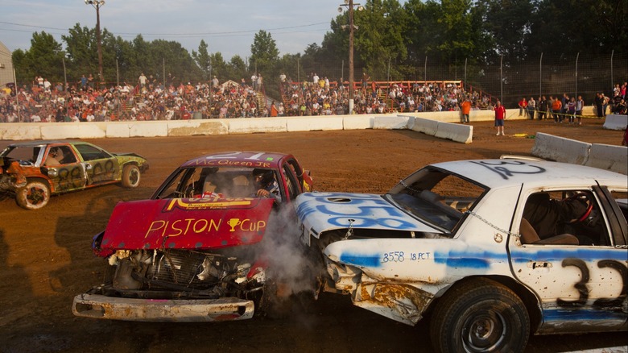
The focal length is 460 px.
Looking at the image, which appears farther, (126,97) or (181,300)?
(126,97)

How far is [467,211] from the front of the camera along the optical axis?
11.8 ft

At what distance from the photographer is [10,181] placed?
887 cm

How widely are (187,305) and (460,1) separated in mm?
52055

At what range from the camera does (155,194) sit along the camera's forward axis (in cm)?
537

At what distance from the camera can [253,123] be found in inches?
936

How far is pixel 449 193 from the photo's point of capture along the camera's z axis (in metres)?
10.1

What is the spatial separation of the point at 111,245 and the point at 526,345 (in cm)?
350

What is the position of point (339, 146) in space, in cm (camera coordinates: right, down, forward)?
(100, -119, 1820)

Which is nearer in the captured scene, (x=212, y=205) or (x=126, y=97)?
(x=212, y=205)

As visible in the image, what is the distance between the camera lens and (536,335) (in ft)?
13.1

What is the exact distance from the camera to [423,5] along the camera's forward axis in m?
54.2

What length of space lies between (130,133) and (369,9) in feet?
125

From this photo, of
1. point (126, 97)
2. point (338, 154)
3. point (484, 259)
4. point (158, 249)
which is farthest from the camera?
point (126, 97)

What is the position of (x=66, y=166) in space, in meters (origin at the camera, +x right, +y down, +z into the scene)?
(-5.11, -0.21, 9.55)

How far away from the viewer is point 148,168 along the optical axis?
1327 centimetres

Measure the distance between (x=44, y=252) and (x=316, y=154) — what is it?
417 inches

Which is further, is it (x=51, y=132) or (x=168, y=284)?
(x=51, y=132)

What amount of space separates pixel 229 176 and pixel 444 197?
274cm

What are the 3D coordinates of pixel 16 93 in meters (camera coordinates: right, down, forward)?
(-14.95, -4.19, 23.28)

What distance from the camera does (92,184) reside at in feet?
33.2

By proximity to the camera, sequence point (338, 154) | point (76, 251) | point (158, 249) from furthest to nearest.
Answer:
point (338, 154)
point (76, 251)
point (158, 249)

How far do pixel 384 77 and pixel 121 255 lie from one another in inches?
1448
